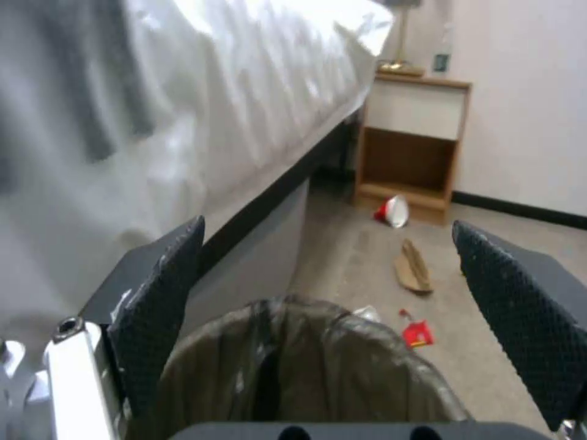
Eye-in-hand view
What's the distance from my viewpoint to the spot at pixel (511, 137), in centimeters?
126.1
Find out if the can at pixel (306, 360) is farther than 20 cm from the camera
Yes.
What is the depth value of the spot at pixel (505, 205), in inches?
52.7
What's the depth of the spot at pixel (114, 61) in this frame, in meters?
0.209
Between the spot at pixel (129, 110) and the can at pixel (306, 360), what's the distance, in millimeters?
216
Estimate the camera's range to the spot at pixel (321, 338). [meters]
0.270
